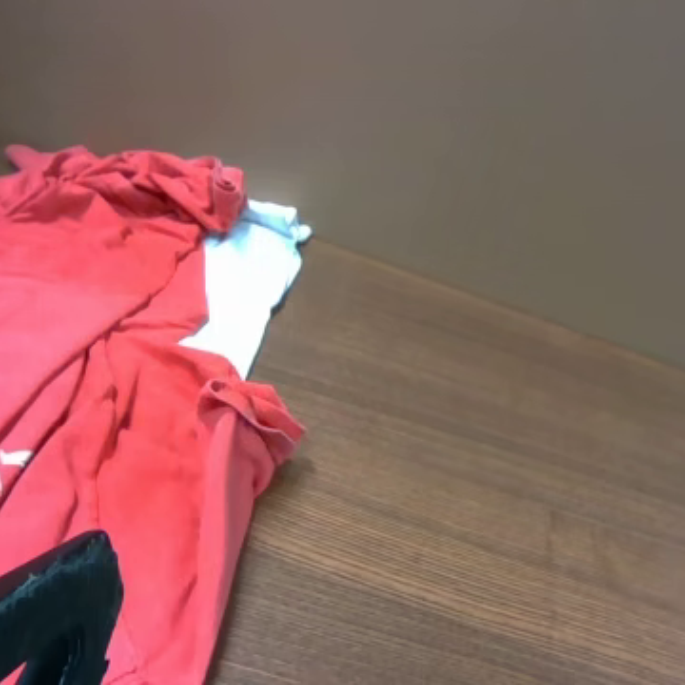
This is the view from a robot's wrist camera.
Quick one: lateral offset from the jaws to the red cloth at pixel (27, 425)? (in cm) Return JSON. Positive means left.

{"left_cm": 17.3}

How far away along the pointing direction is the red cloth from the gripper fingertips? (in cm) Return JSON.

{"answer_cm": 15.5}

